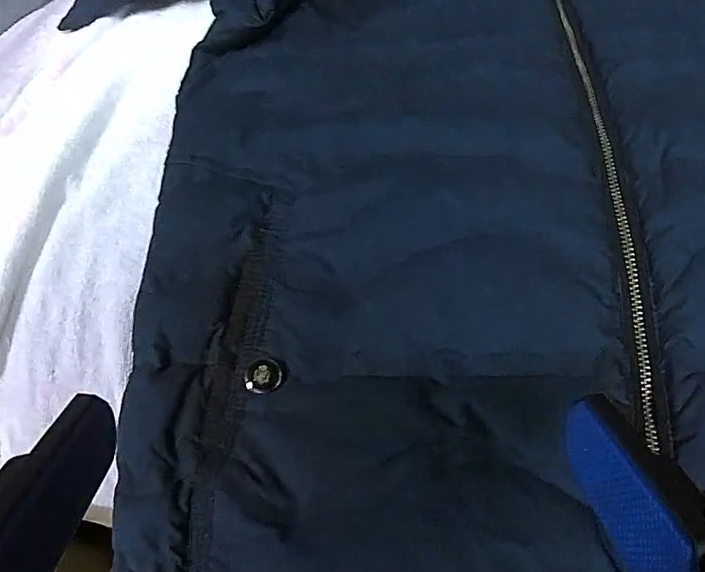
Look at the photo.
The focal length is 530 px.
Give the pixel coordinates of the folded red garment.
no folded red garment in view
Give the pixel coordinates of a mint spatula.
mint spatula not visible
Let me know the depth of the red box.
not in the image
